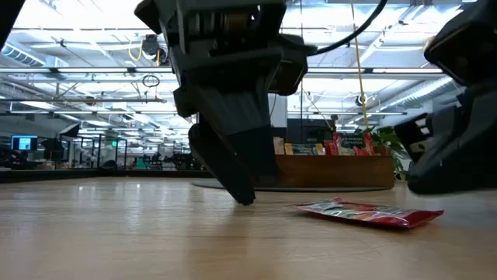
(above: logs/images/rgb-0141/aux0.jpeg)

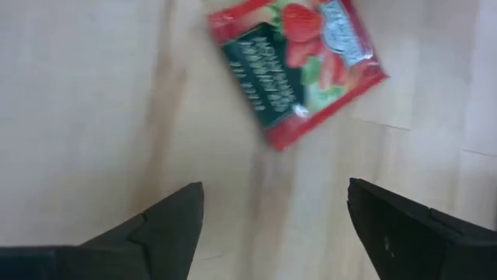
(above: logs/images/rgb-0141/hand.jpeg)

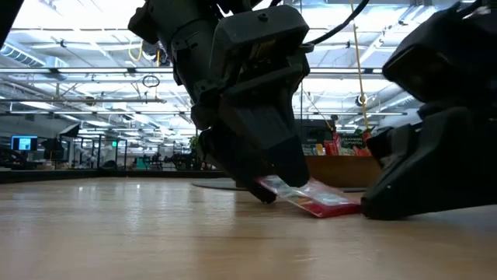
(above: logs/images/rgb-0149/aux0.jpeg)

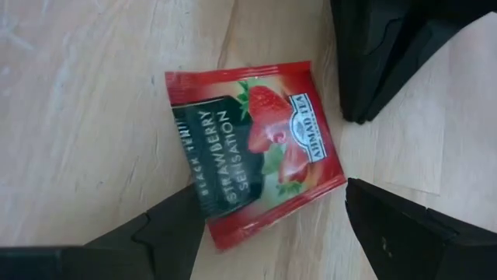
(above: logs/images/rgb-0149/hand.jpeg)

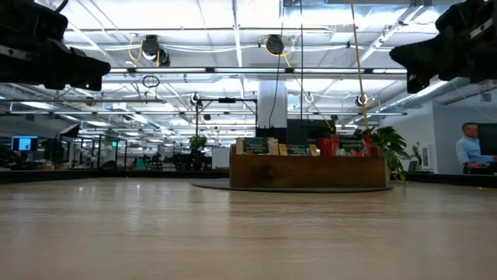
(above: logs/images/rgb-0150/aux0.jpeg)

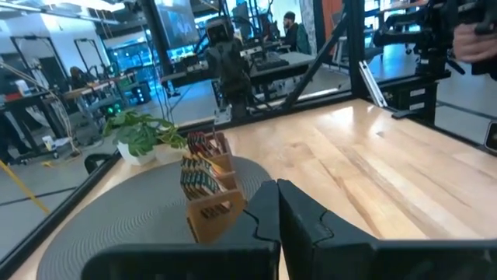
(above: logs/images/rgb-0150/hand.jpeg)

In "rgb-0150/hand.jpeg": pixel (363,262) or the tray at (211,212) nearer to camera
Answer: pixel (363,262)
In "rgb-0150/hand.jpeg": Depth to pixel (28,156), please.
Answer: about 137.8 in
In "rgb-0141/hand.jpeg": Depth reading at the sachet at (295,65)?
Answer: about 4.7 in
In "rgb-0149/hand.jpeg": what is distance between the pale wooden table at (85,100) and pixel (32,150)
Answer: about 1.0 in
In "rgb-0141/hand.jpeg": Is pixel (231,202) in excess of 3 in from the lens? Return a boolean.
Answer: true
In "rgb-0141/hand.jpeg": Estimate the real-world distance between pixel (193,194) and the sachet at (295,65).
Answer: about 3.0 in
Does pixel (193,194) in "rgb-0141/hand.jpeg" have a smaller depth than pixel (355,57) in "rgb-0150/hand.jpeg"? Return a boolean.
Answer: true
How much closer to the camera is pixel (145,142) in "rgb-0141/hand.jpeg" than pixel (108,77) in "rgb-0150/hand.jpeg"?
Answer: 153.8 in
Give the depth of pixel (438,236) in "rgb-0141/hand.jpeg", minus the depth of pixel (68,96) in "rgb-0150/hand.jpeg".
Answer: -132.5 in
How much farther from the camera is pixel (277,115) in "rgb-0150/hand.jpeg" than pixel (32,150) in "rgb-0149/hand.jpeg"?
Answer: 26.4 in
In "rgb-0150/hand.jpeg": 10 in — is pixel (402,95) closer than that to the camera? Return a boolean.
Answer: false
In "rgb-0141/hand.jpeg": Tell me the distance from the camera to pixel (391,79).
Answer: about 5.5 in
